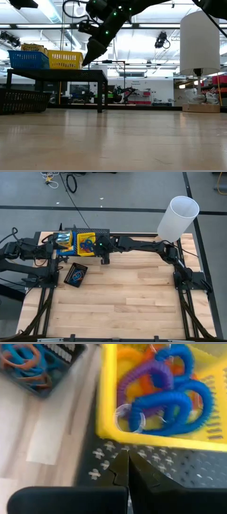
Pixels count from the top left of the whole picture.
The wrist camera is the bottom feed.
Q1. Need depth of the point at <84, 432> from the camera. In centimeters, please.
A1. about 25.8 cm

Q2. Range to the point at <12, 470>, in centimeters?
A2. about 20.7 cm

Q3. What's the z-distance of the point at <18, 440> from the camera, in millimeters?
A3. about 218 mm

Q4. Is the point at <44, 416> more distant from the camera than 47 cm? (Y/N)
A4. N

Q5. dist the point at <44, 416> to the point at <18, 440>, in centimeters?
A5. about 4.9 cm

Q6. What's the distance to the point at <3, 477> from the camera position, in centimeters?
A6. about 20.1 cm

